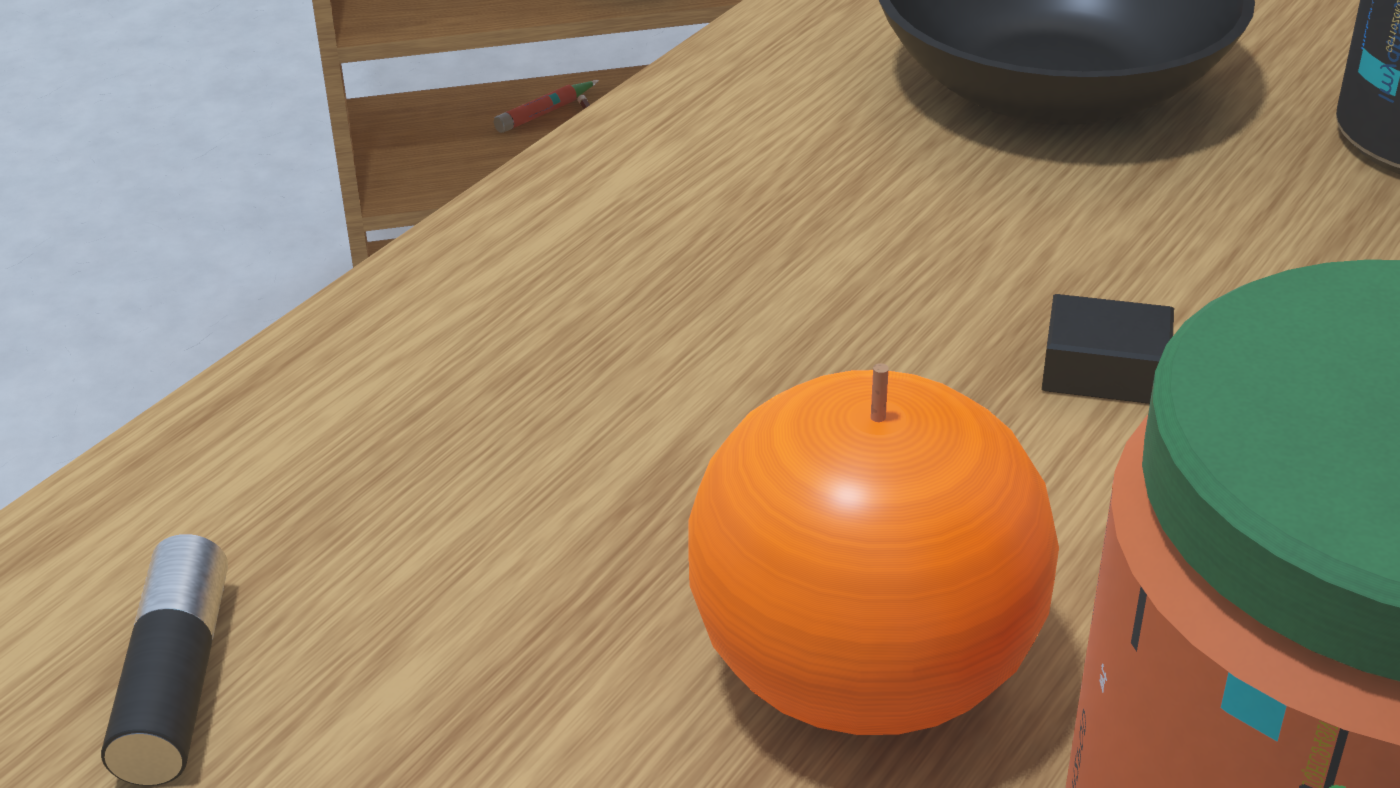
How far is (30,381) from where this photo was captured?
76.18 inches

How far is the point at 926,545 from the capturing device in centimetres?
29.5

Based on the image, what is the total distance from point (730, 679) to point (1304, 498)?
0.141 m

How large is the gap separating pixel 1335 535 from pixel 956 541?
85 millimetres

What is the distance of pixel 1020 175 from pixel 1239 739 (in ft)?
0.876

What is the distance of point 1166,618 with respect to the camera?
0.237 metres

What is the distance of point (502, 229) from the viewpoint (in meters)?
0.464

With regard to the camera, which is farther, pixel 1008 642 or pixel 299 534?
pixel 299 534

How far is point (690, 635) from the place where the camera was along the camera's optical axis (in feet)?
1.153

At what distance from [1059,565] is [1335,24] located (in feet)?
0.839

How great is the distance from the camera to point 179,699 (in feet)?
1.064

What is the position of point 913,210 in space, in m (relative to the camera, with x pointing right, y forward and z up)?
(0.053, 0.468, 0.046)

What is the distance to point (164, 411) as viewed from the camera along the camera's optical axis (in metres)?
0.408

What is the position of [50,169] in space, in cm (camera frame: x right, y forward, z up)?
(-78.8, 227.4, 27.2)

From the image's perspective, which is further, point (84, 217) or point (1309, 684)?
point (84, 217)

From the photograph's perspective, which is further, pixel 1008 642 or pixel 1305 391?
pixel 1008 642

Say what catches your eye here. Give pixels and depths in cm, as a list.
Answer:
- block [1105, 347]: 40.0 cm

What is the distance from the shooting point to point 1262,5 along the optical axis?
556 millimetres
